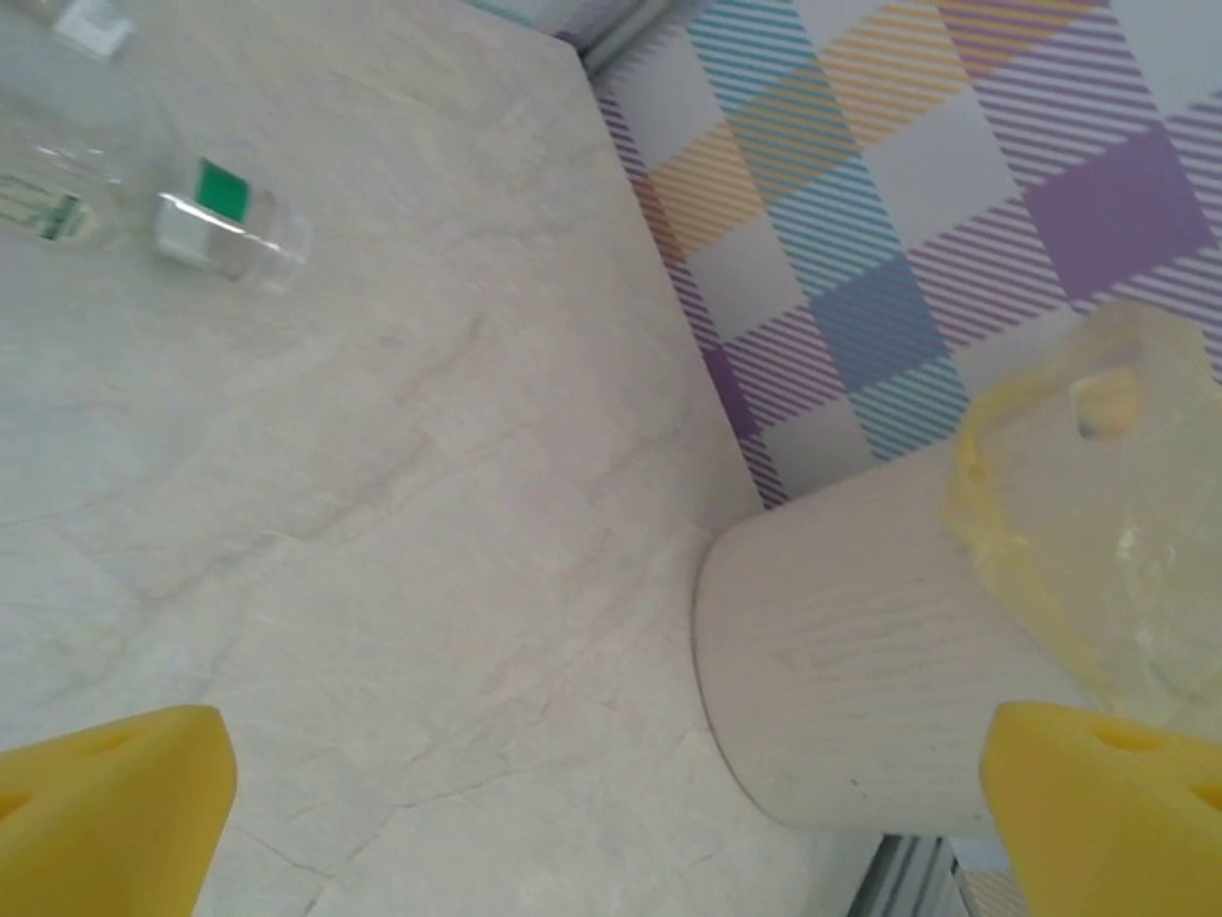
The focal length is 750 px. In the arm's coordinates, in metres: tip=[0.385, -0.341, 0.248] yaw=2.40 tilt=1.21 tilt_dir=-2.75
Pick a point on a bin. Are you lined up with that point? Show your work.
Bin: at (860, 669)
Spot straight below the gripper: (50, 854)
Error right in the image ≈ 0.321 m
Error up in the image ≈ 0.097 m
Image right, in the arm's axes = (cos(yaw), sin(yaw)) = (cos(2.40), sin(2.40)) = (-0.737, 0.675)
Image up, in the arm's axes = (-sin(yaw), cos(yaw)) = (-0.675, -0.737)
Move = error right × image right + error up × image up = 0.321 × (-0.737, 0.675) + 0.097 × (-0.675, -0.737) = (-0.302, 0.145) m
Goal = tip + move = (0.385, -0.341) + (-0.302, 0.145) = (0.083, -0.196) m
Length of the move = √((-0.302)² + 0.145²) = 0.335 m
Lined up (within 0.02 m)? 0.335 ≥ 0.02, so no
